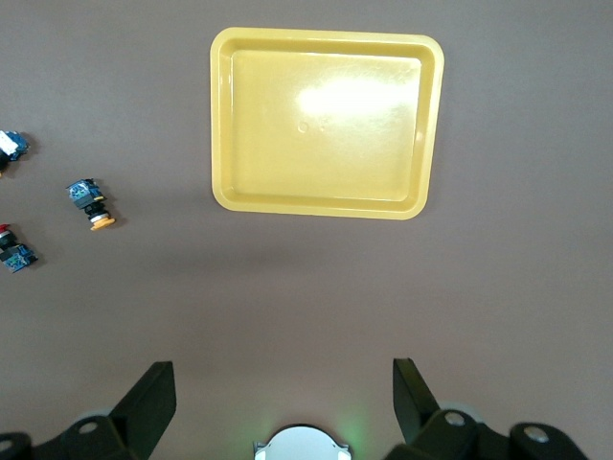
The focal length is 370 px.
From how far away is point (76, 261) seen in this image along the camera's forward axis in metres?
0.646

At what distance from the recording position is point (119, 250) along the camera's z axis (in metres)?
0.637

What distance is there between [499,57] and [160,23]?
1.631 ft

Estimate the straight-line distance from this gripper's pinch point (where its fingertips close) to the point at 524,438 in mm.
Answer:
96

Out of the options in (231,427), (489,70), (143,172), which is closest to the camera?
(489,70)

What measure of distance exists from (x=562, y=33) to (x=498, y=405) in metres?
0.623

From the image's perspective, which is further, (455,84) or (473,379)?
(473,379)

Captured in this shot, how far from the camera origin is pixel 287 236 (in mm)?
615

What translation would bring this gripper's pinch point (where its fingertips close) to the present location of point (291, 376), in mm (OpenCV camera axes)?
(-21, 207, 518)

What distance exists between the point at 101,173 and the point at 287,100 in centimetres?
32.9

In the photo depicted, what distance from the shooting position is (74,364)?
2.295ft

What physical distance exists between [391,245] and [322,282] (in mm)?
131

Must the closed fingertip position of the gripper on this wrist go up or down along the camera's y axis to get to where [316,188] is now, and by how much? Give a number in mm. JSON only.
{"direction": "up", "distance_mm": 129}

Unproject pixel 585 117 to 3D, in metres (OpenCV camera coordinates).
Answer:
(0.411, -0.170, 0.545)

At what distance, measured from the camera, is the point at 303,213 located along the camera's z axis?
580 millimetres

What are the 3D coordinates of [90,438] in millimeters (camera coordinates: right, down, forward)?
(-59, 56, 99)

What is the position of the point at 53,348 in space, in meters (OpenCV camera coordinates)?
(-0.483, 0.221, 0.693)

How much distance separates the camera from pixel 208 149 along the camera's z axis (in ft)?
1.922

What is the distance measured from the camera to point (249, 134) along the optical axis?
57.7cm

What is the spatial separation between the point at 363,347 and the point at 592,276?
15.65 inches

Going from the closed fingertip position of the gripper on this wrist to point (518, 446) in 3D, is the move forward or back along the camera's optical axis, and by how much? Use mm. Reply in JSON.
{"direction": "back", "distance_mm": 71}

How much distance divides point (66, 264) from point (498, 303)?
29.65 inches

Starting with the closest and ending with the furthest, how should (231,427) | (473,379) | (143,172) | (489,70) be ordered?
(489,70) → (143,172) → (473,379) → (231,427)

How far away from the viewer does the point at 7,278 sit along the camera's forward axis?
2.167 feet

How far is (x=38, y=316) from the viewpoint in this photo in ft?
2.223

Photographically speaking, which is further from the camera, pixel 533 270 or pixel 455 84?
pixel 533 270
